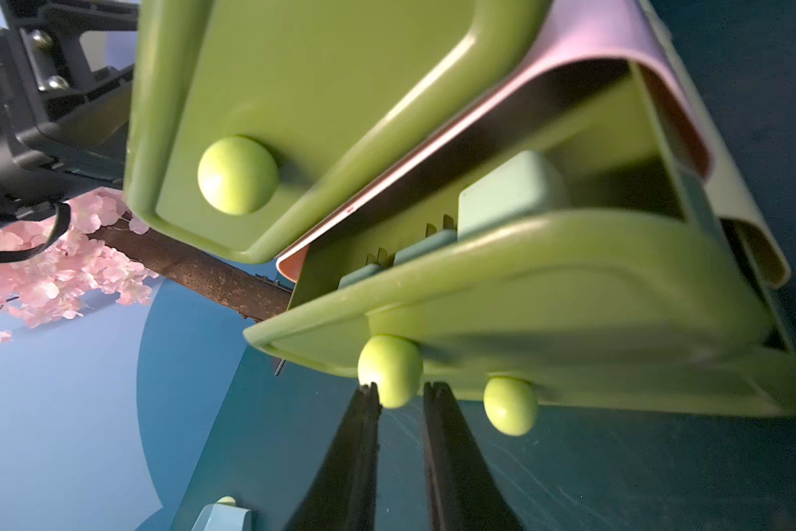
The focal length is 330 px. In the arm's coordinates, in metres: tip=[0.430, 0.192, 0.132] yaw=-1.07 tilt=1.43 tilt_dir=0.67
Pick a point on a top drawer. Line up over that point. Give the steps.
Top drawer: pixel (325, 91)
Where the gripper would land: (606, 504)
Offset right in the picture ≈ 0.041 m (measured parallel to the ground, though from here the point appears left of the landing spot)
Offset up in the picture ≈ 0.041 m
Picture right, in the arm's axes = (cos(yaw), sin(yaw)) = (cos(-1.07), sin(-1.07)) = (0.480, -0.877)
Picture up, in the arm's axes = (-sin(yaw), cos(yaw)) = (0.877, 0.480)
Move = offset right × picture right + offset up × picture up = 0.041 × (0.480, -0.877) + 0.041 × (0.877, 0.480) = (0.056, -0.016) m
Target = tip + move = (0.430, 0.192) + (0.056, -0.016) = (0.486, 0.176) m
Distance to move = √(0.056² + (-0.016)²) = 0.058 m
Lined up before moving (within 0.02 m)? 0.058 ≥ 0.02, so no
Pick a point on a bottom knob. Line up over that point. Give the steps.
Bottom knob: pixel (510, 405)
Where the gripper would land: (606, 504)
Offset right in the picture ≈ -0.002 m
Offset up in the picture ≈ 0.023 m
Picture right, in the arm's axes = (cos(yaw), sin(yaw)) = (cos(-1.07), sin(-1.07)) = (0.480, -0.877)
Picture up, in the arm's axes = (-sin(yaw), cos(yaw)) = (0.877, 0.480)
Move = offset right × picture right + offset up × picture up = -0.002 × (0.480, -0.877) + 0.023 × (0.877, 0.480) = (0.019, 0.013) m
Target = tip + move = (0.430, 0.192) + (0.019, 0.013) = (0.449, 0.205) m
Distance to move = √(0.019² + 0.013²) = 0.023 m
Lined up before moving (within 0.02 m)? 0.023 ≥ 0.02, so no
